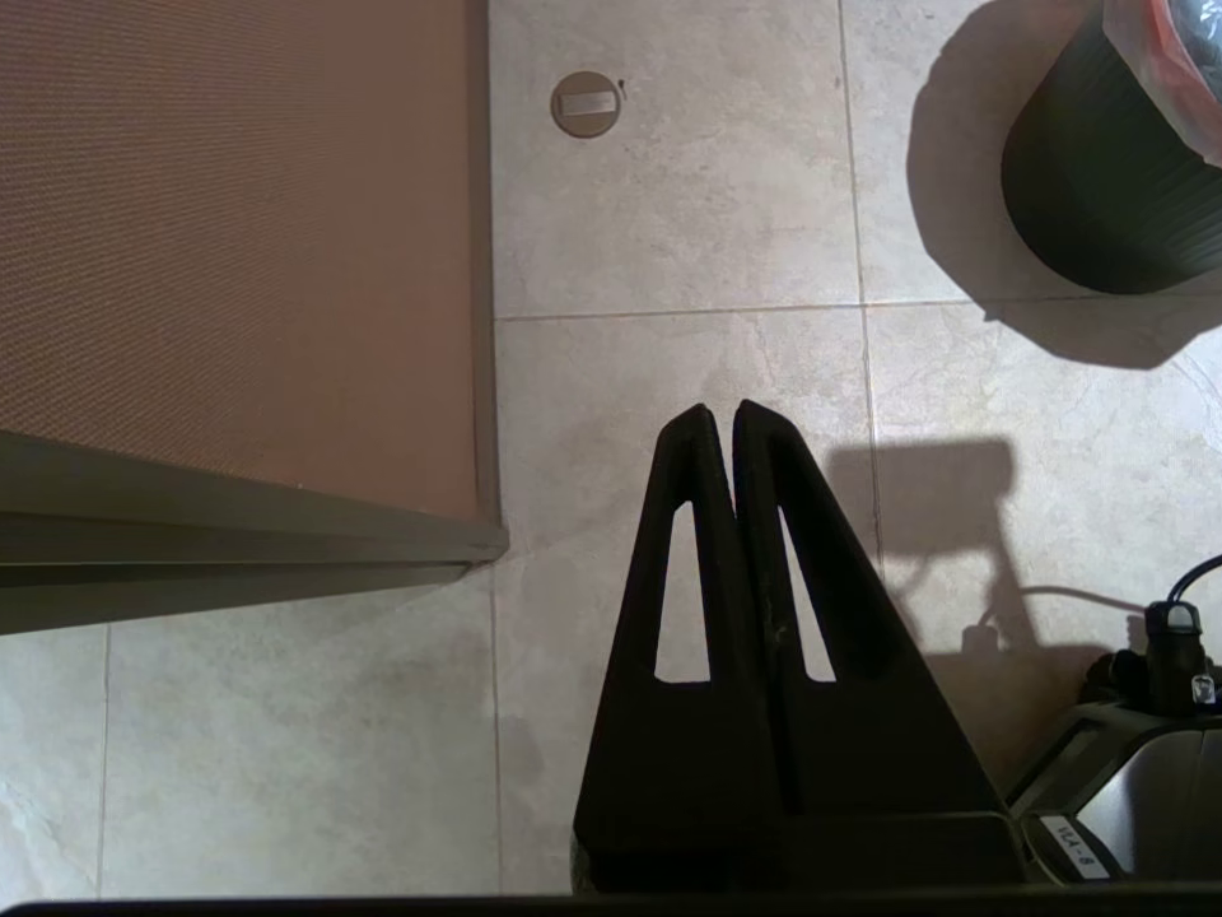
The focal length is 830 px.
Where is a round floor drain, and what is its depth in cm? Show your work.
Position in the image: (584, 103)
Edges: (551, 105), (620, 105)
Size in pixels = 620 - 551 = 69 px
Real size ≈ 5.9 cm
Distance = focal length * real size / size in pixels = 830 * 5.9 / 69 = 71.0 cm
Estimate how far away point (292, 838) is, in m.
0.651
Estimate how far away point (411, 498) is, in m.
0.440
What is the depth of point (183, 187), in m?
0.231
